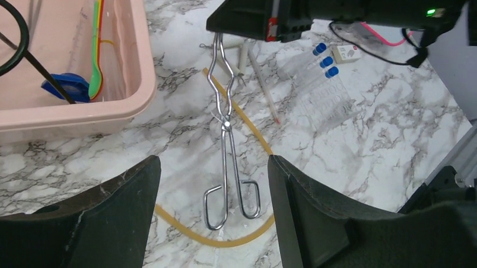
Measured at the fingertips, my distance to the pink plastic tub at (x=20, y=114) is 13.5 cm.
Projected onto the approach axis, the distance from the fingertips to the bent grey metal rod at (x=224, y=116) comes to 17.7 cm.
